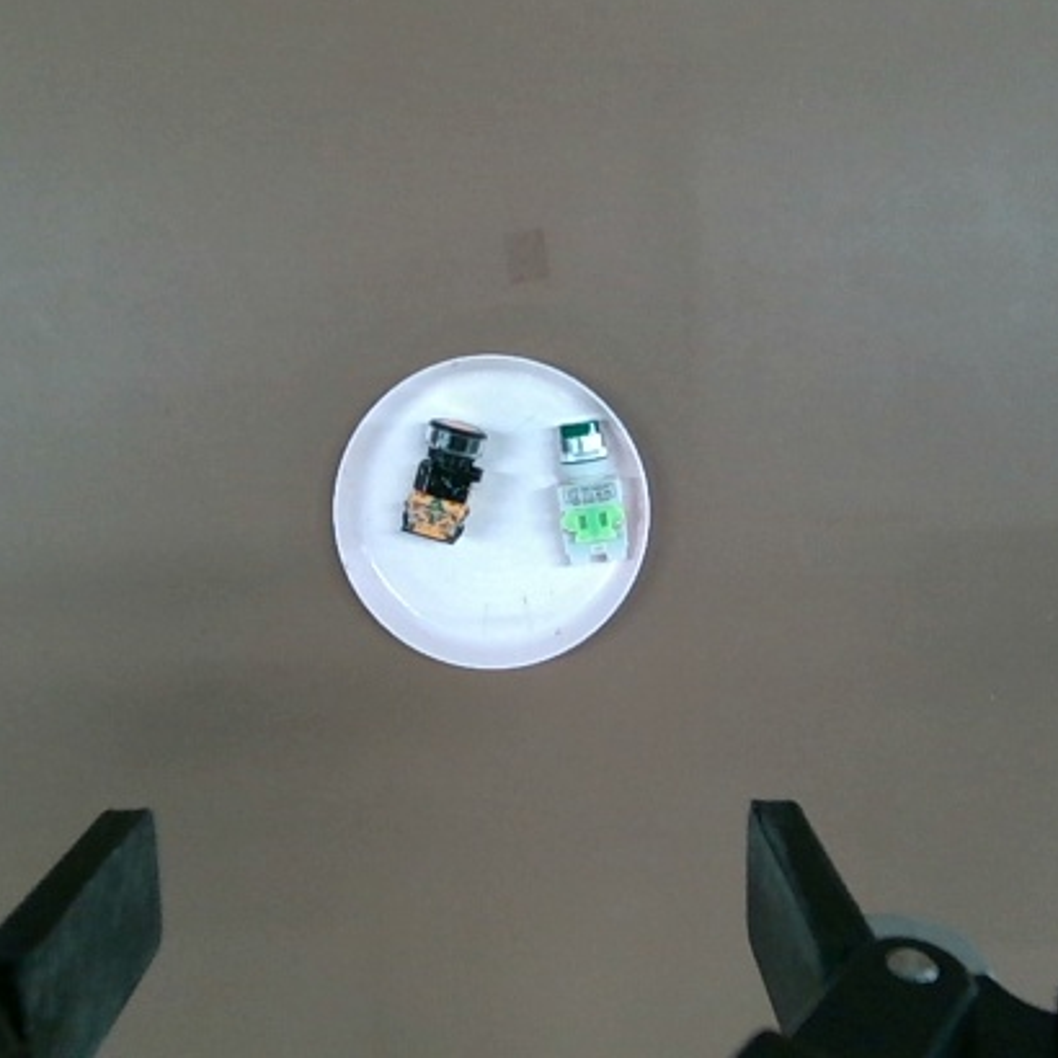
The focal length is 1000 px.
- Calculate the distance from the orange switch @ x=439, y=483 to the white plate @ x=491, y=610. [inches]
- 3.4 in
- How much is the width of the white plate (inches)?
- 7.4 in
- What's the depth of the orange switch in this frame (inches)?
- 22.6 in
